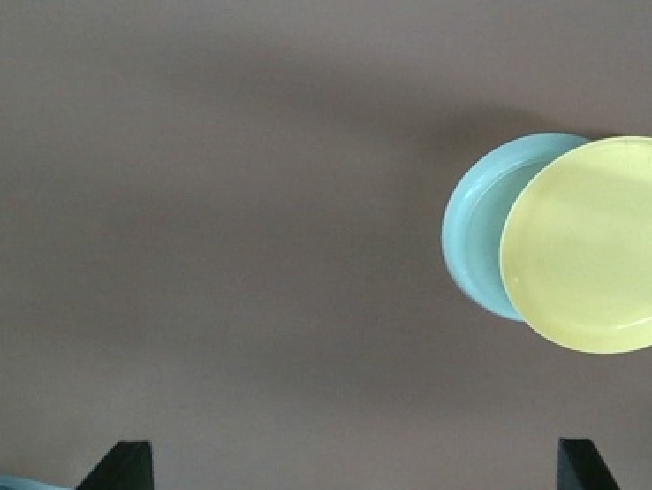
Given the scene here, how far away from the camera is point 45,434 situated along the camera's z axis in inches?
27.95

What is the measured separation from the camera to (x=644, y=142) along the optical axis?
0.477 metres

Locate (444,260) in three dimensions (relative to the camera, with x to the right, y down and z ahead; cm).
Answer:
(10.8, 1.4, 61.5)

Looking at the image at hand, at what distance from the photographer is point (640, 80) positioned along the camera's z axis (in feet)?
1.761

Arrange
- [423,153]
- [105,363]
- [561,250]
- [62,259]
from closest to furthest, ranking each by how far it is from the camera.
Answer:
[561,250]
[423,153]
[62,259]
[105,363]

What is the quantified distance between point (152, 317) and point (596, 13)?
0.467 meters

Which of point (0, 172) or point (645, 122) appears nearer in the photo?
point (645, 122)

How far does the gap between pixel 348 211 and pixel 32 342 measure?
31.8 cm

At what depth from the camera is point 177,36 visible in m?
0.539

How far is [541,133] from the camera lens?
559mm

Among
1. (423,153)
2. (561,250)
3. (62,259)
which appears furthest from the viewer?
(62,259)

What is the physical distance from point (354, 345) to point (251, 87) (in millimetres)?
260

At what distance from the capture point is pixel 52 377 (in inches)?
26.81

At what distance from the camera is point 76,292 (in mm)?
641

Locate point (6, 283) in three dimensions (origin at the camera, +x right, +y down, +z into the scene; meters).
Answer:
(-0.281, 0.033, 0.639)

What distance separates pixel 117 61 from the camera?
1.800ft

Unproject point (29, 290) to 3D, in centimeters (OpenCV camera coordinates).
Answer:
(-26.2, 3.9, 64.1)

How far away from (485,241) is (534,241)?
6.7 cm

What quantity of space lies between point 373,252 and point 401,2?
21.7 centimetres

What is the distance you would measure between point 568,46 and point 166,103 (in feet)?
1.077

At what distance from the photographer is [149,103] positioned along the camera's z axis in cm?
56.3

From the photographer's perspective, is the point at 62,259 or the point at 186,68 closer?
the point at 186,68

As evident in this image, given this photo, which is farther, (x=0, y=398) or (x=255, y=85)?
(x=0, y=398)
